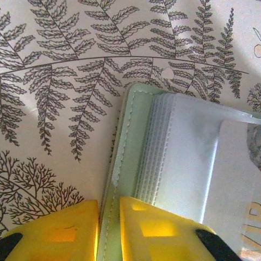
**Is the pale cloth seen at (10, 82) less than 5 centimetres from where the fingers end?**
no

